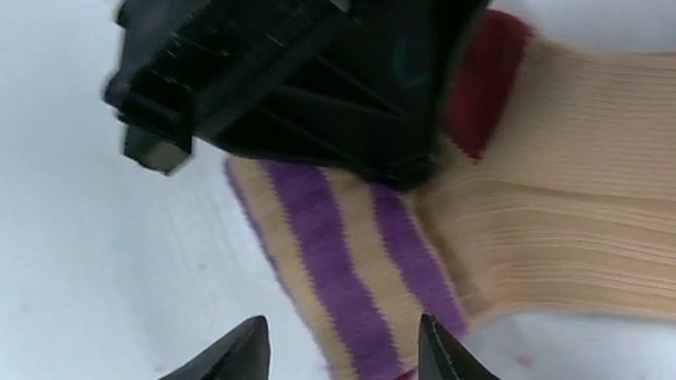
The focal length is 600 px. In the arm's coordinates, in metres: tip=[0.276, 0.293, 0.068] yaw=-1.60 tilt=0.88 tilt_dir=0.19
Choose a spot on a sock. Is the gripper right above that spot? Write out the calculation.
Sock: pixel (655, 186)
Going straight down, the gripper lands at: (362, 326)
Error right in the picture ≈ 0.081 m
Error up in the picture ≈ 0.040 m
Picture right, in the arm's axes = (cos(yaw), sin(yaw)) = (cos(-1.60), sin(-1.60)) = (-0.029, -1.000)
Picture up, in the arm's axes = (-sin(yaw), cos(yaw)) = (1.000, -0.029)
Move = error right × picture right + error up × picture up = 0.081 × (-0.029, -1.000) + 0.040 × (1.000, -0.029) = (0.038, -0.082) m
Target = tip + move = (0.276, 0.293) + (0.038, -0.082) = (0.314, 0.211) m
Length of the move = √(0.038² + (-0.082)²) = 0.090 m
Lined up (within 0.02 m)? 0.090 ≥ 0.02, so no
